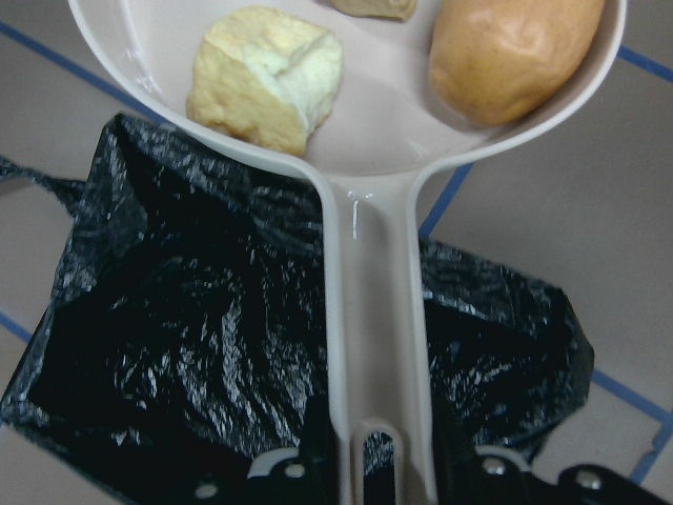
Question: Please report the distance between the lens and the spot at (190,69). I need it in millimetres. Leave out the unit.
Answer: 229

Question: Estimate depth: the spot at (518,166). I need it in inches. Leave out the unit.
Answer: 15.6

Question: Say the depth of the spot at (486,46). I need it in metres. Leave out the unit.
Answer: 0.218

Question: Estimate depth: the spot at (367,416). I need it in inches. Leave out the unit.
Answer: 6.1

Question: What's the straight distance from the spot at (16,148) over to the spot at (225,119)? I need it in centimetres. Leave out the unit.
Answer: 33.5

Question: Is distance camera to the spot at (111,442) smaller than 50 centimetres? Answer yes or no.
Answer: yes

